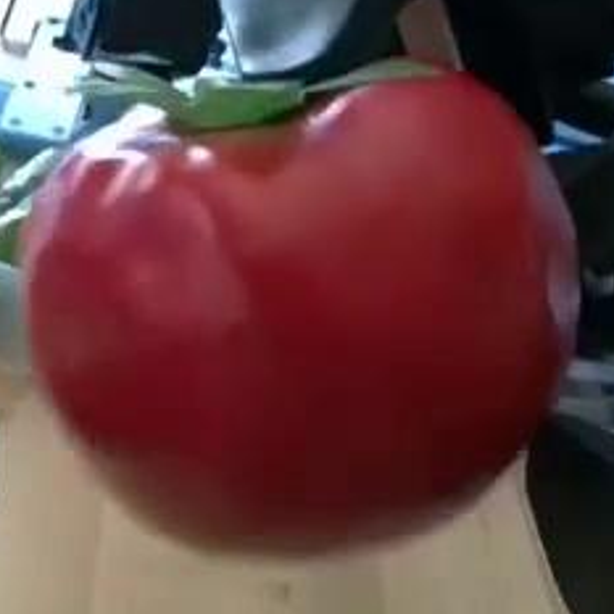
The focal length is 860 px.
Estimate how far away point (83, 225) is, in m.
0.099
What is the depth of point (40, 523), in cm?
40.4
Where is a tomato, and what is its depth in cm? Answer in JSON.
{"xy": [299, 275], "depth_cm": 8.9}
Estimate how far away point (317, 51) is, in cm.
11.0
